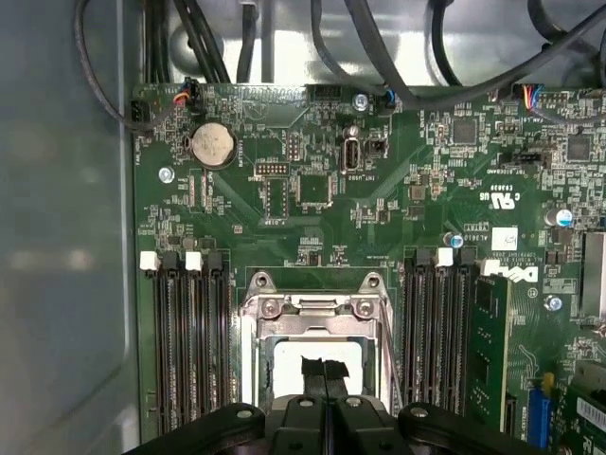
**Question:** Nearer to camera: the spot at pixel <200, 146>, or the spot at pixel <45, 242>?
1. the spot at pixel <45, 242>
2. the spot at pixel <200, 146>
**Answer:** 1

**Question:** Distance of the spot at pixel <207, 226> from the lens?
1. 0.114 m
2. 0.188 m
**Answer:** 2

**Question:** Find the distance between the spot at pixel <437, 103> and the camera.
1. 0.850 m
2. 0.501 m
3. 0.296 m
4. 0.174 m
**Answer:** 4

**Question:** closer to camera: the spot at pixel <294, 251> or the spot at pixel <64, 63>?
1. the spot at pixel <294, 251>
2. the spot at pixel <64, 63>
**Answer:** 2

